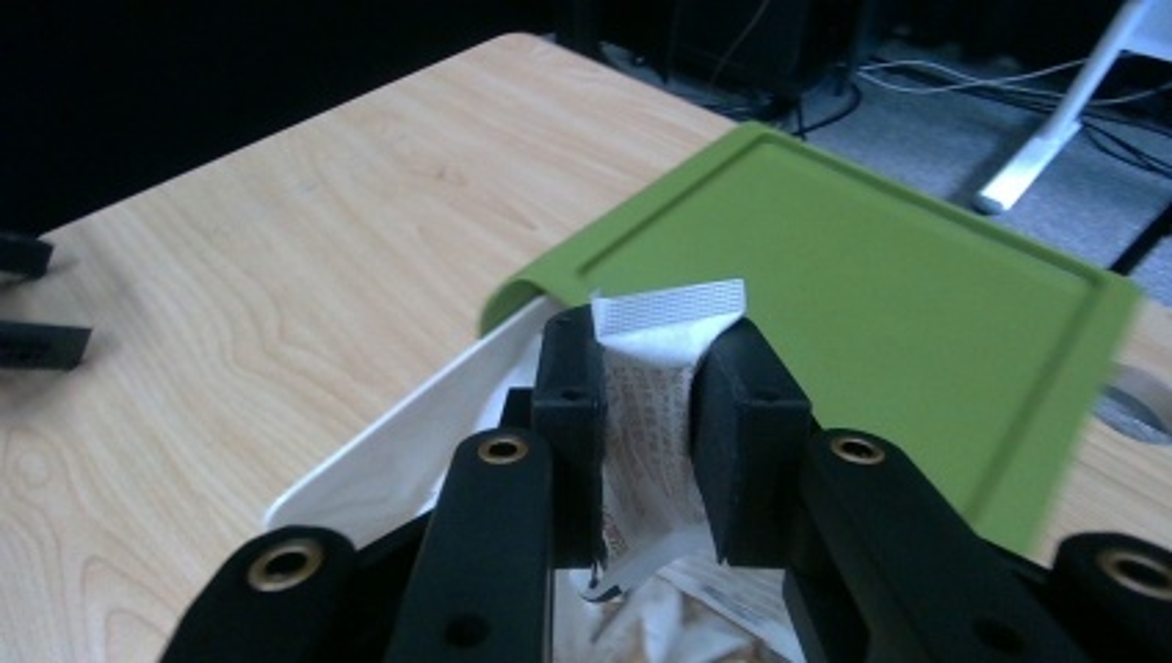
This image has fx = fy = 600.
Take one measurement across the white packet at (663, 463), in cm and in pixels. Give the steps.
Physical span ~ 4.6 cm
Edge pixels: (661, 564), (669, 290)
Span in pixels = sqrt((669 - 661)**2 + (564 - 290)**2) = 274 px
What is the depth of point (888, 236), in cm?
19.6
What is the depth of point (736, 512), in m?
0.08
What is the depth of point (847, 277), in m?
0.18
